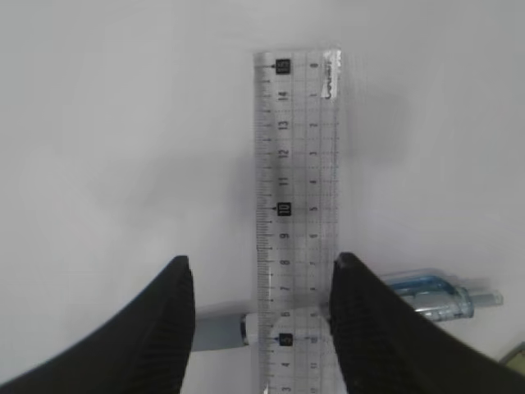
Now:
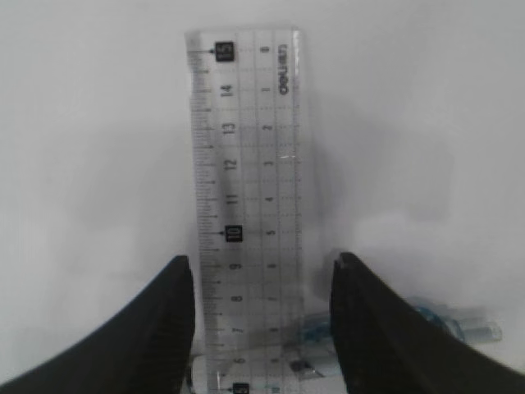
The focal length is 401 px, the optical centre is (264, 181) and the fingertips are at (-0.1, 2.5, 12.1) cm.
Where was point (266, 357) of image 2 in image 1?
[307, 312]
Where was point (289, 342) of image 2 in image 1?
[324, 300]
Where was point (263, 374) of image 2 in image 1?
[304, 326]
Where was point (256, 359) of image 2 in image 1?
[299, 313]
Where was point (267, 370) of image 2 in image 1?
[307, 323]
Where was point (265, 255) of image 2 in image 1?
[309, 227]
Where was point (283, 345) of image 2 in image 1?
[320, 303]
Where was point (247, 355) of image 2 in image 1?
[291, 309]
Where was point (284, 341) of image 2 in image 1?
[321, 299]
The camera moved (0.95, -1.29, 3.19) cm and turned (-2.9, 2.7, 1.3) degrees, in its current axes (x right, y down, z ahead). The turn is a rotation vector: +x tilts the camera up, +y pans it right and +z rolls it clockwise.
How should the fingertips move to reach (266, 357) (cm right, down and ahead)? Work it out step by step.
In image 1: (307, 312)
Lens distortion: small
With the camera's turn undone = (307, 312) rotated by (2.9, -2.7, -1.3) degrees = (290, 289)
Parallax in y = 289 - 357 = -68 px
Pixels from centre = 289 - 181 = 108 px
Depth = (focal length × move down - pixels from centre × move ahead) / parallax = (401 × (-1.29) - 108 × 3.19) / (-68) = (-517.29 - 344.52) / (-68) = -861.81 / (-68) = 12.7 cm
Right of the camera = (x - centre x) × depth / focal length = (266 - 264) × 12.7 / 401 = 0.1 cm
Down from the camera = (y - centre y) × depth / focal length = (357 - 181) × 12.7 / 401 = 5.6 cm
From the fingertips = (right, down, depth) - fingertips = (0.1, 5.6, 12.7) - (-0.1, 2.5, 12.1) = (0.2, 3.1, 0.6) cm
Is that point where the fingertips would close? no
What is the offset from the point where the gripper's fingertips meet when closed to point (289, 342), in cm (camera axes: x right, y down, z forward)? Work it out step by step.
In image 1: (324, 300)
Lens distortion: small
With the camera's turn undone = (324, 300) rotated by (2.9, -2.7, -1.3) degrees = (307, 276)
Parallax in y = 276 - 342 = -66 px
Pixels from centre = 276 - 181 = 95 px
Depth = (focal length × move down - pixels from centre × move ahead) / parallax = (401 × (-1.29) - 95 × 3.19) / (-66) = (-517.29 - 303.05) / (-66) = -820.34 / (-66) = 12.4 cm
Right of the camera = (x - centre x) × depth / focal length = (289 - 264) × 12.4 / 401 = 0.8 cm
Down from the camera = (y - centre y) × depth / focal length = (342 - 181) × 12.4 / 401 = 5.0 cm
From the fingertips = (right, down, depth) - fingertips = (0.8, 5.0, 12.4) - (-0.1, 2.5, 12.1) = (0.9, 2.5, 0.3) cm
Is that point where the fingertips would close? no
